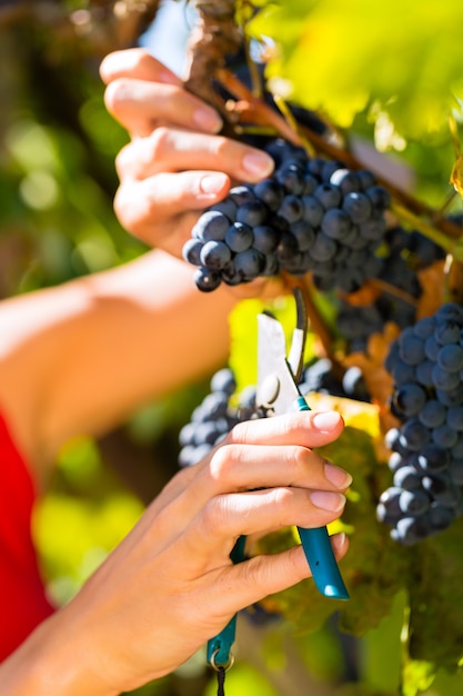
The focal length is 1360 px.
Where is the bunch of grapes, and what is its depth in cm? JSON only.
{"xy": [292, 225], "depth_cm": 71.0}
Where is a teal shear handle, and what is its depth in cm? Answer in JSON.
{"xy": [321, 549], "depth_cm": 61.3}
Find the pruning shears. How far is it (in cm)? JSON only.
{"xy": [273, 405], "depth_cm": 66.5}
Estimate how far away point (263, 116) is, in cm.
75.5
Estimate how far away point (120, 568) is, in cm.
70.5
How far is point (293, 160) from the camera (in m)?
0.73
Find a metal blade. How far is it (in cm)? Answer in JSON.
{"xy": [273, 367], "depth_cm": 66.7}
